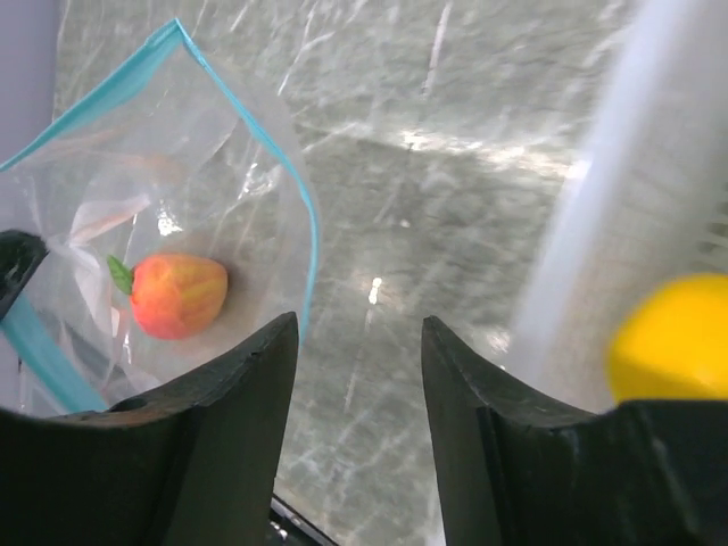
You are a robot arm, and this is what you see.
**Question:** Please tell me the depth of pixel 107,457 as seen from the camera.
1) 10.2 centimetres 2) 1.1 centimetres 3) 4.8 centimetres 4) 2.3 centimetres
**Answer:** 3

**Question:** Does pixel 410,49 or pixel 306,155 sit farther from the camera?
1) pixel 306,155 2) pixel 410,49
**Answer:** 1

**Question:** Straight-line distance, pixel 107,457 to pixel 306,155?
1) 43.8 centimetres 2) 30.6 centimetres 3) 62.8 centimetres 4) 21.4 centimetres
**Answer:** 2

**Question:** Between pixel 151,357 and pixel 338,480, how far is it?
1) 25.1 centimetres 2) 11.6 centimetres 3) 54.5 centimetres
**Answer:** 1

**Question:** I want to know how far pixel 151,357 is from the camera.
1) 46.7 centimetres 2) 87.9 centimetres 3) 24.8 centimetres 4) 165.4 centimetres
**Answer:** 1

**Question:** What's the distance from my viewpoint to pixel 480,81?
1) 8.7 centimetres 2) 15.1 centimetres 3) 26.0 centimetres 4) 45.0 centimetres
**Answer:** 3

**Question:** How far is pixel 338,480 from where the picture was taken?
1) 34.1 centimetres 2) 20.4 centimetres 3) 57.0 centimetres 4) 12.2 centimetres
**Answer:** 1

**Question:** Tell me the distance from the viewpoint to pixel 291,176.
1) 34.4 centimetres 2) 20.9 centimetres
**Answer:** 1

